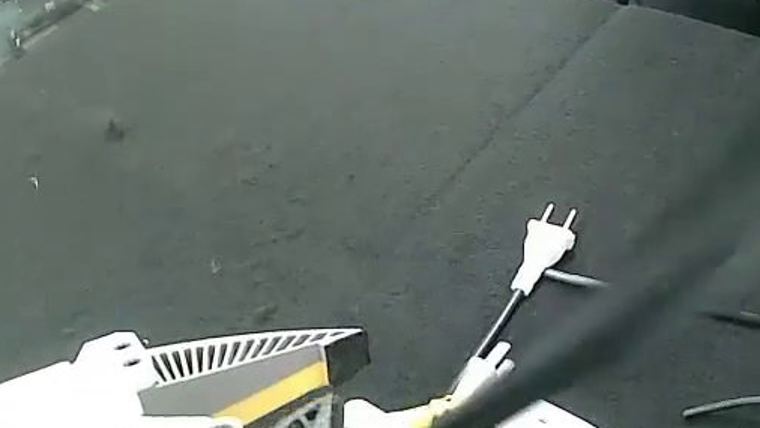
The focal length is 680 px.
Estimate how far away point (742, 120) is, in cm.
36.0
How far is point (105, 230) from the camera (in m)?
0.390
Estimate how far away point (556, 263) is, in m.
0.333
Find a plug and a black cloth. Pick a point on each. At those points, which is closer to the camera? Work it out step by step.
Plug: at (550, 241), depth ≈ 33.5 cm
Black cloth: at (280, 141), depth ≈ 40.2 cm
Depths: 33.5 < 40.2
Closer to the camera: plug
